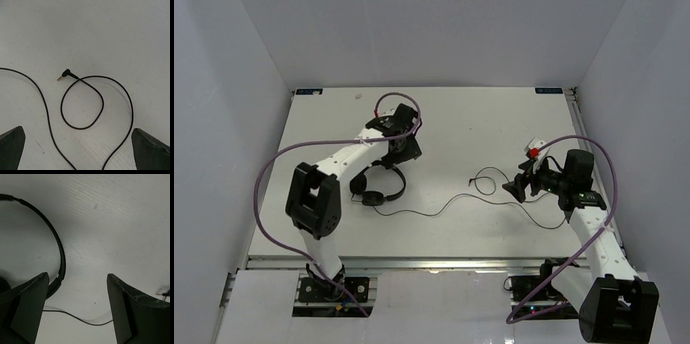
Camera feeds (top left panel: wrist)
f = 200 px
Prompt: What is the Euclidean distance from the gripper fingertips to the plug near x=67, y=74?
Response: 170 millimeters

